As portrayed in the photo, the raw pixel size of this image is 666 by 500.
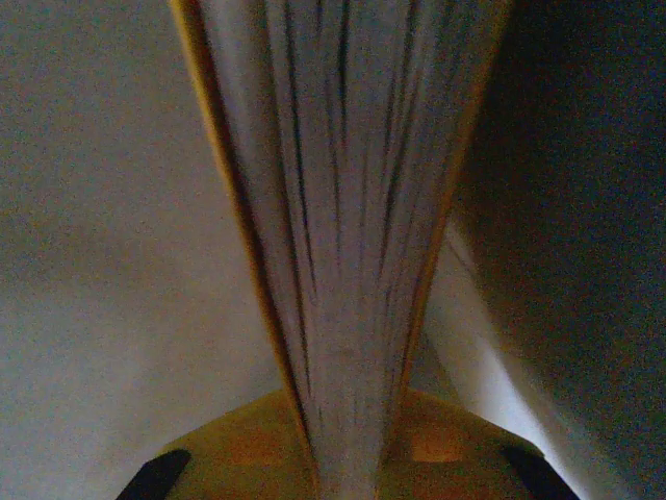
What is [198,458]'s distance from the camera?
0.211 ft

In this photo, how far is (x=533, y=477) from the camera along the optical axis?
58mm

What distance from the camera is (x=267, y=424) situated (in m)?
0.07

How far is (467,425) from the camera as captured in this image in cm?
7.1

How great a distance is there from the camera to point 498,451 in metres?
0.06

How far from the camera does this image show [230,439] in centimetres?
7.1

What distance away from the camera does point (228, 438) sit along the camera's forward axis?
71 millimetres

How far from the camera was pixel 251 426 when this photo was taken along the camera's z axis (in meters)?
0.07

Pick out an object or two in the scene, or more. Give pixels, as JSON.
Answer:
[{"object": "yellow book", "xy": [343, 208]}]
